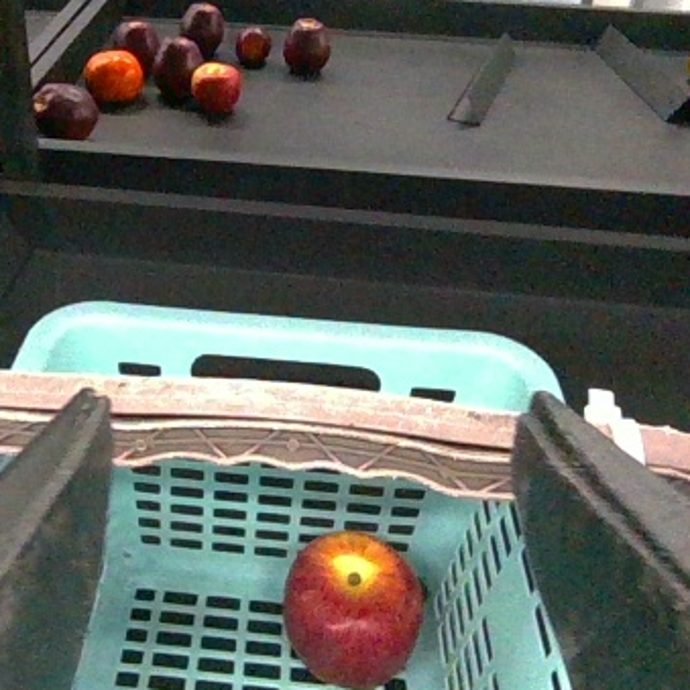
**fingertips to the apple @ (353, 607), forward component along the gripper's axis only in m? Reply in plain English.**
The forward offset of the apple @ (353, 607) from the gripper's fingertips along the gripper's axis is 0.204m.

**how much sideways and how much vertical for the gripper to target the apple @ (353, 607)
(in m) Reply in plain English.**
You point straight at the apple @ (353, 607) after moving 0.056m to the right and 0.323m down.

